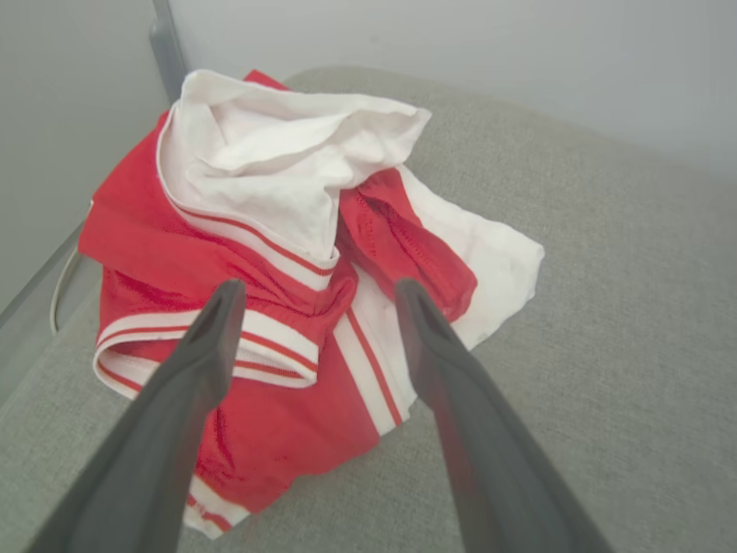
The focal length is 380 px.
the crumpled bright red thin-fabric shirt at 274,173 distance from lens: 7.3 inches
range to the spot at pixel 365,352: 7.5 inches
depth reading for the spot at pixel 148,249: 7.5 inches
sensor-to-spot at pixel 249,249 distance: 7.5 inches
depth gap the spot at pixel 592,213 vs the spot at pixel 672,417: 2.6 inches
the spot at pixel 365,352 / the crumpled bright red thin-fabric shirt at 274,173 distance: 4.0 inches
